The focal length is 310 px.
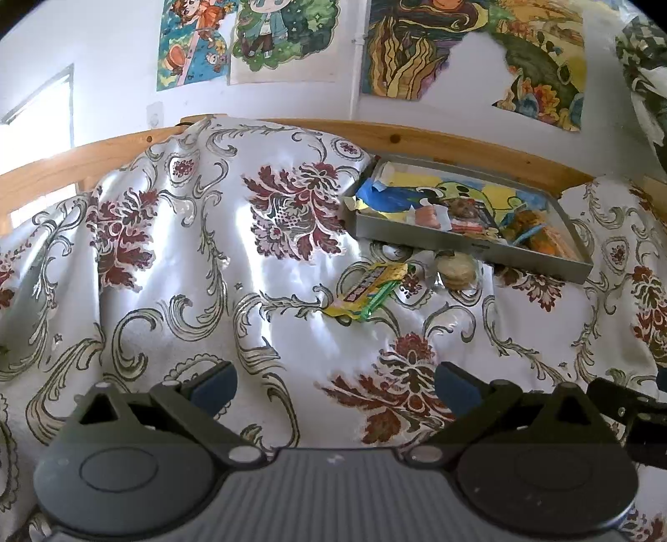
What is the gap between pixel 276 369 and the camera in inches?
9.19

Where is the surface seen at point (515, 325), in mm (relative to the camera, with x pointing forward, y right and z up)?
(328, 218, -45)

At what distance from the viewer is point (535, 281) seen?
0.343 meters

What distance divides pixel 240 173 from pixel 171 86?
1.771ft

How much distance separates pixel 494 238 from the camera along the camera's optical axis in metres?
0.387

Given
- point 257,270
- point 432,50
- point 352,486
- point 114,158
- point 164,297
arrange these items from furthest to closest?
point 432,50, point 114,158, point 257,270, point 164,297, point 352,486

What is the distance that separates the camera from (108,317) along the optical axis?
8.18 inches

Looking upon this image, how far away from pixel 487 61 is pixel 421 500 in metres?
0.747

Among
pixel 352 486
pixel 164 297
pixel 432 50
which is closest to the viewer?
pixel 352 486

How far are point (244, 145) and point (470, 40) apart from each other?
53.2 cm

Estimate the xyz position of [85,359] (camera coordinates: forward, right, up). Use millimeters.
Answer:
(158, -174, -49)

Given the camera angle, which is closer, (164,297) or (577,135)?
(164,297)

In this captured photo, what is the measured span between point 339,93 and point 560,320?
0.601 meters

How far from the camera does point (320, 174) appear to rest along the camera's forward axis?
1.449 feet

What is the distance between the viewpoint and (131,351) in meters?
0.214

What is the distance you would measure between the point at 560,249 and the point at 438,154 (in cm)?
31.1

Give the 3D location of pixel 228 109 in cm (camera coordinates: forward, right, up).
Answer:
(62.6, -26.2, 43.5)

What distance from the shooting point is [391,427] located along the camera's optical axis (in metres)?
0.229

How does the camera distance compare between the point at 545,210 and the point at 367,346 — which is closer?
the point at 367,346

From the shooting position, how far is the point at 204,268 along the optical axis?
1.030 ft

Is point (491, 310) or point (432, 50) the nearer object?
point (491, 310)

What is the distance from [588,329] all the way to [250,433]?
0.419m

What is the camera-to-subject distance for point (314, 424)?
0.212 metres
